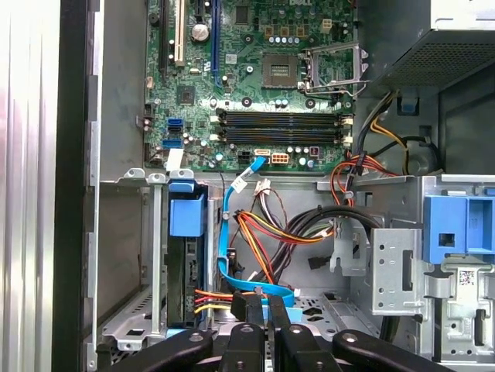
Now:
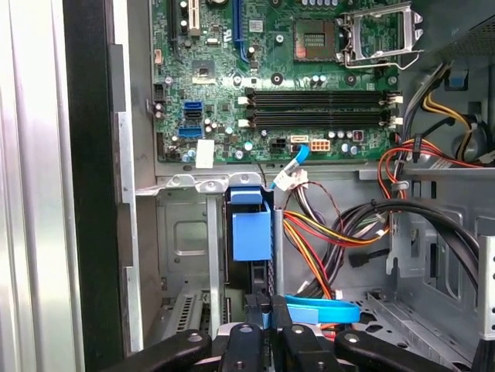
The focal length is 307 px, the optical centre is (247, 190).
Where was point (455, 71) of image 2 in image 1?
[406, 99]
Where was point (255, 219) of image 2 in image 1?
[188, 205]
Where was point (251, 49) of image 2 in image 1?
[224, 78]
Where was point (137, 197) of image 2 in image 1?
[101, 183]
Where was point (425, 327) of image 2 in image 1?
[362, 321]
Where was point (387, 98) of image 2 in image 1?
[339, 119]
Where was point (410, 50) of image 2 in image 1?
[358, 80]
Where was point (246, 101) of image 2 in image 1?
[217, 119]
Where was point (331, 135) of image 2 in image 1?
[290, 149]
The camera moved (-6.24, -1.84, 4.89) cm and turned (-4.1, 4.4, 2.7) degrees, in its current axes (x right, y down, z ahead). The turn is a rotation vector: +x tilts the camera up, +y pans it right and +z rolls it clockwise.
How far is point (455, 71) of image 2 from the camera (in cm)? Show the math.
Match in image 1: (406, 99)
Lens distortion: small
Corrected for the turn = (406, 99) rotated by (4.1, -4.4, -2.7) degrees = (376, 71)
Shift in x = 376 - 455 = -79 px
Pixels from centre = 376 - 247 = 129 px
Depth = (focal length * move right - pixels from centre * move ahead) / shift = (307 * (-6.24) - 129 * 4.89) / (-79) = (-1915.68 - 630.81) / (-79) = -2546.49 / (-79) = 32.2 cm
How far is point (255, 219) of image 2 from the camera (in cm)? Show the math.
Match in image 1: (188, 205)
Lens distortion: small
Corrected for the turn = (188, 205) rotated by (4.1, -4.4, -2.7) degrees = (163, 186)
Shift in x = 163 - 255 = -92 px
Pixels from centre = 163 - 247 = -84 px
Depth = (focal length * move right - pixels from centre * move ahead) / shift = (307 * (-6.24) - (-84) * 4.89) / (-92) = (-1915.68 - (-410.76)) / (-92) = -1504.92 / (-92) = 16.4 cm
